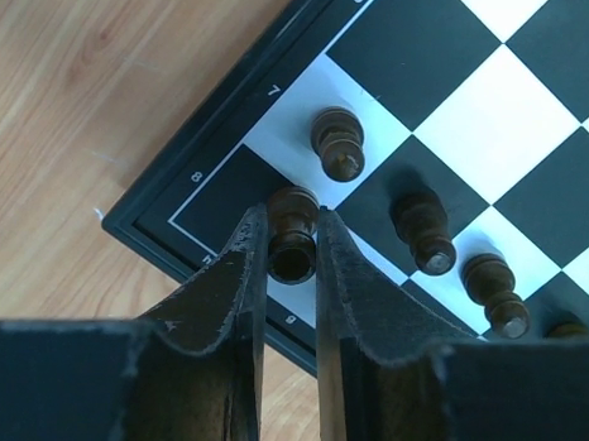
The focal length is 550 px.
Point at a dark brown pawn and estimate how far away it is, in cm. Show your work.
Position in the image: (335, 125)
Edge pixels: (312, 145), (362, 143)
Apparent size = √((362 - 312)² + (145 - 143)²) = 50 px
Actual size ≈ 1.4 cm
Distance from the camera = focal length × actual size / apparent size = 550 × 1.4 / 50 = 15.4 cm
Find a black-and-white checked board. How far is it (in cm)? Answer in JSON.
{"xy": [563, 43], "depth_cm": 15.2}
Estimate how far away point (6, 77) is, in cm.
17.5
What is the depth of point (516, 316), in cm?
15.4
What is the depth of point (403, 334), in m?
0.07
